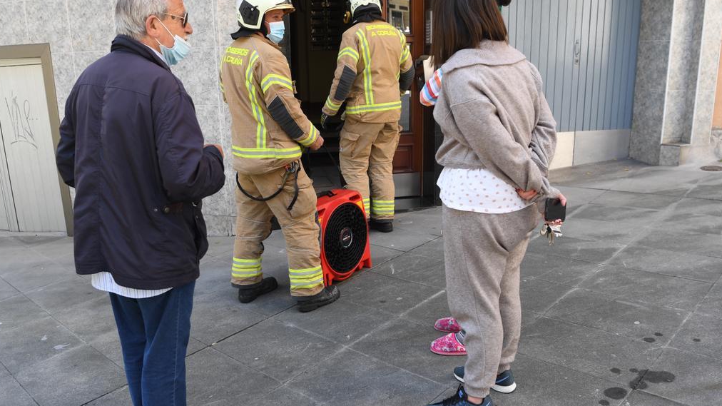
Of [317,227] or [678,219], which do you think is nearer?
[317,227]

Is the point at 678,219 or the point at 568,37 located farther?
the point at 568,37

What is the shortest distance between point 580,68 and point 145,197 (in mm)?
6957

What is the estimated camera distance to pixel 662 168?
7835 mm

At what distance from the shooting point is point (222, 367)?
11.0 feet

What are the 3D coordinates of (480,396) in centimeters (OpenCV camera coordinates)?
(53, 86, 267)

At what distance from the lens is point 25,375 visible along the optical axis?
11.0 feet

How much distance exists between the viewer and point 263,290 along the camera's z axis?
4334 millimetres

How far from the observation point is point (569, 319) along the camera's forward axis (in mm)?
3679

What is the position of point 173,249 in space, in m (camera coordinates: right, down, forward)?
(-0.72, 0.18, 2.28)

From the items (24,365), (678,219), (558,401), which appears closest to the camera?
(558,401)

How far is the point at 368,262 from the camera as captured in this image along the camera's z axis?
15.7 ft

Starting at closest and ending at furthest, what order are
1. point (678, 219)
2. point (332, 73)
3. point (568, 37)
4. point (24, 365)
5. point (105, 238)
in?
point (105, 238), point (24, 365), point (678, 219), point (568, 37), point (332, 73)

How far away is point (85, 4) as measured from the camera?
228 inches

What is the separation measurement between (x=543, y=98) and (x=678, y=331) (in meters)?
1.77

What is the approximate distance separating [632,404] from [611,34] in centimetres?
637

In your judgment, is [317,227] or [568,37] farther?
[568,37]

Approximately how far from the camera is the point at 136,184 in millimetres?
2193

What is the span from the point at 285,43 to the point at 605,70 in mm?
4570

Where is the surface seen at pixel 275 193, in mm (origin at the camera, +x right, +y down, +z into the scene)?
(-553, -64, 3838)

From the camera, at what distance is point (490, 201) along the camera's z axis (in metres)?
2.50

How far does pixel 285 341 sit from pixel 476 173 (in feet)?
5.67

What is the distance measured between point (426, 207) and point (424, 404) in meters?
4.03
